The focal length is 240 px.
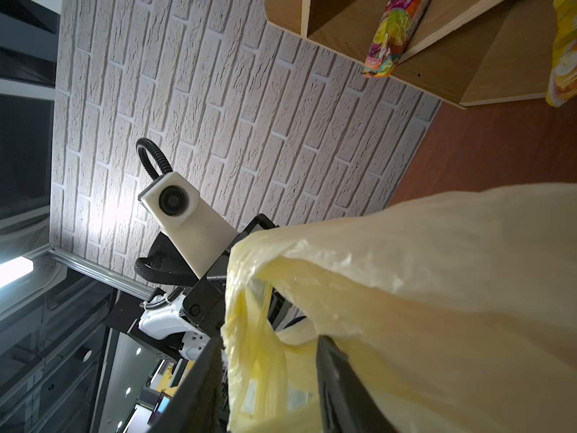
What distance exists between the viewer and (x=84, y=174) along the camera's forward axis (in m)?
0.688

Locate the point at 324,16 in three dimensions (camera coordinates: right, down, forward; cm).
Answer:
(6.0, -32.1, 41.5)

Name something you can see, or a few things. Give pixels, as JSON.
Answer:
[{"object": "loose yellow handle strip", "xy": [255, 337]}]

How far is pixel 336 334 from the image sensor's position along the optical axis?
0.094 m

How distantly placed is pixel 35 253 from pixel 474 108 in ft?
3.888

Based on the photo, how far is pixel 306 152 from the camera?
2.178 feet

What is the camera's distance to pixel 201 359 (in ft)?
0.258

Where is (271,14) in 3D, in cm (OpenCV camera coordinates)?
(-3.1, -33.1, 41.7)

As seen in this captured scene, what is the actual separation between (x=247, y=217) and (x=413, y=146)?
1.588 ft

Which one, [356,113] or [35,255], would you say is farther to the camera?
[35,255]

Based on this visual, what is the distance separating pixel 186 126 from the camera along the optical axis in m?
0.643

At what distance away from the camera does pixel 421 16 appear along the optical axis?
1.064 feet

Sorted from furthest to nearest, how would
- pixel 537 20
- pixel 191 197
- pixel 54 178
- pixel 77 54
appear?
pixel 54 178 > pixel 77 54 > pixel 537 20 > pixel 191 197

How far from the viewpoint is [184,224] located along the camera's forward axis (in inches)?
7.85

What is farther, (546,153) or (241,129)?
(241,129)

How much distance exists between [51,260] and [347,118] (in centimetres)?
105.4

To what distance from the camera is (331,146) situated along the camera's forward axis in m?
0.659

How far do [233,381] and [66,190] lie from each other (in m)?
0.909
